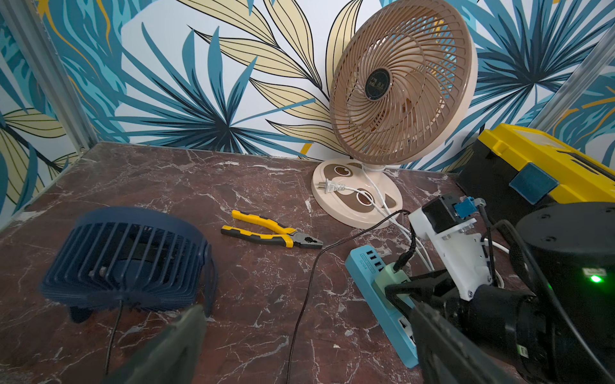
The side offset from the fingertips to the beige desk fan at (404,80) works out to 15.2 cm to the right.
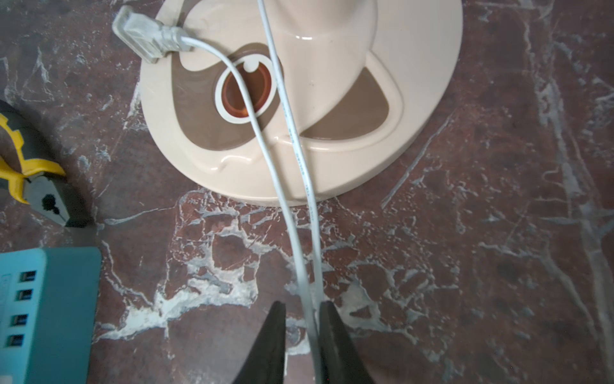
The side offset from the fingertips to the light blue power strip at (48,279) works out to 14.9 cm to the left.
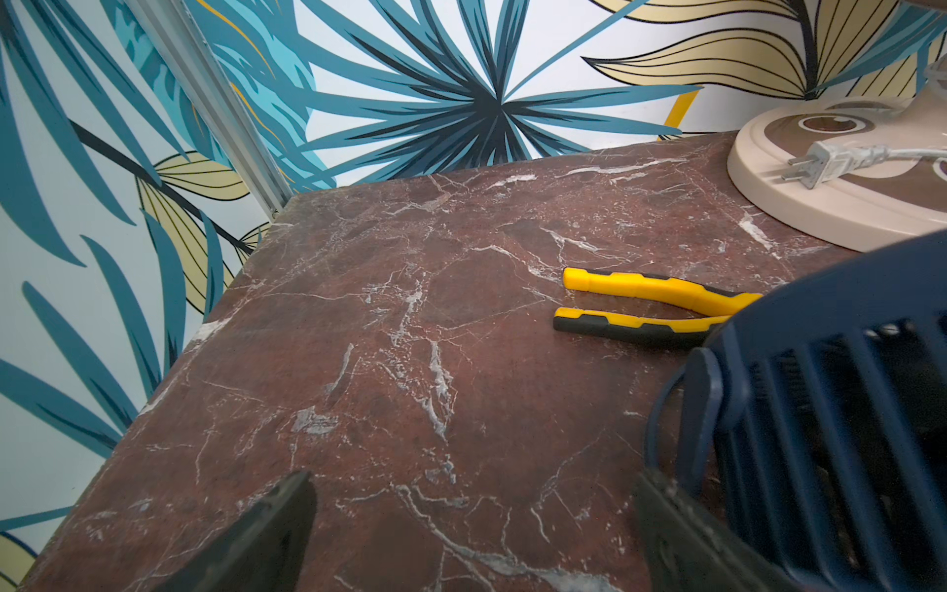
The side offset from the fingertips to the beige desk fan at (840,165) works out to 26.3 cm to the right.
